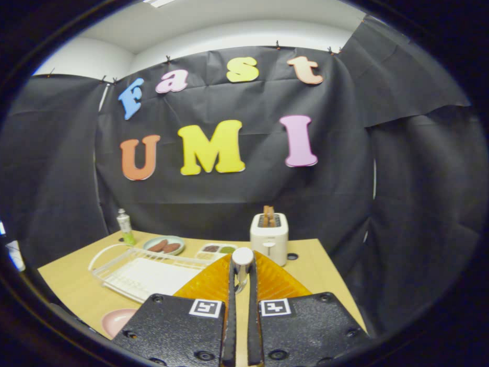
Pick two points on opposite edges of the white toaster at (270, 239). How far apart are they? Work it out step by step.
Real span ~ 12.2 cm
Endpoints: (250, 239), (288, 239)
Apparent span = 288 - 250 = 38 px
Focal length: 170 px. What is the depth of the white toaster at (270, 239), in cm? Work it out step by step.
Distance = focal length * real span / apparent span = 170 * 12.2 / 38 = 54.6 cm
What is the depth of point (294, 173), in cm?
79.6
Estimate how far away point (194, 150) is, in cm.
81.2
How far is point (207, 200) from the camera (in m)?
0.84
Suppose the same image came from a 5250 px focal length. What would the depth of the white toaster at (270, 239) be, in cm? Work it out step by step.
Distance = focal length * real span / apparent span = 5250 * 12.2 / 38 = 1685.5 cm
